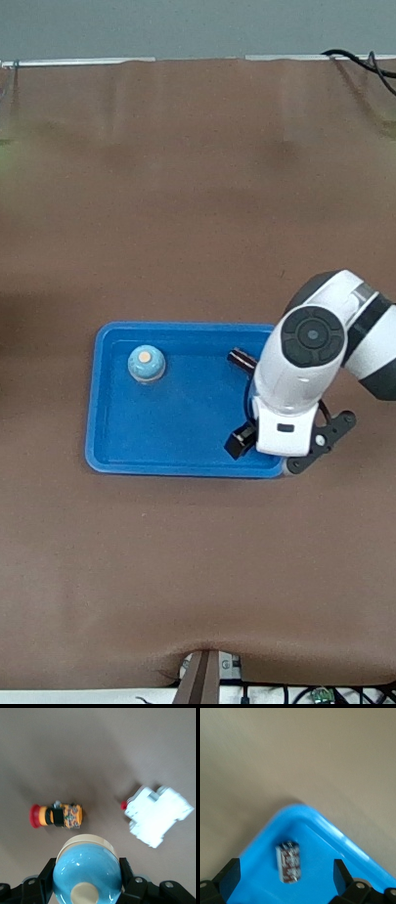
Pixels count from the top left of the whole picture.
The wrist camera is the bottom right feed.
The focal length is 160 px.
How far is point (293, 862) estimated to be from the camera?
19.2 cm

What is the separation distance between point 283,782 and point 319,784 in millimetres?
48

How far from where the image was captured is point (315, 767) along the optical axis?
209mm

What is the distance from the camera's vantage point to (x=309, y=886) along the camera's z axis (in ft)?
0.746

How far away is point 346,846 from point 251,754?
16.5cm

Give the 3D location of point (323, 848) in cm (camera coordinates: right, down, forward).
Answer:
(3.6, 5.9, 22.2)

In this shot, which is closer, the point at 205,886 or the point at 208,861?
the point at 205,886

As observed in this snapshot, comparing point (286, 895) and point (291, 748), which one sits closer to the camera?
point (291, 748)

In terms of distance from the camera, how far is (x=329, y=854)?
0.734ft

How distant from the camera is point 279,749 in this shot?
201 millimetres

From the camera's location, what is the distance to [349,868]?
22.8 cm

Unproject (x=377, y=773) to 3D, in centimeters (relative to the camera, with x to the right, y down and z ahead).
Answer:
(10.9, -4.5, 21.8)

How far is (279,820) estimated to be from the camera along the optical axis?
0.179 m

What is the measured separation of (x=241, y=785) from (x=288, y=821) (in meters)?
0.076

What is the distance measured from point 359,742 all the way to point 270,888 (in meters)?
0.234

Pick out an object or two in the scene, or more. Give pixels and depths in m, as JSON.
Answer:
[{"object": "tray", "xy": [328, 830], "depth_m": 0.188}, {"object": "electrolytic capacitor", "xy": [288, 862], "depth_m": 0.190}]

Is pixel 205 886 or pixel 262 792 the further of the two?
pixel 262 792

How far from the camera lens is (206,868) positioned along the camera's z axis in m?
0.211
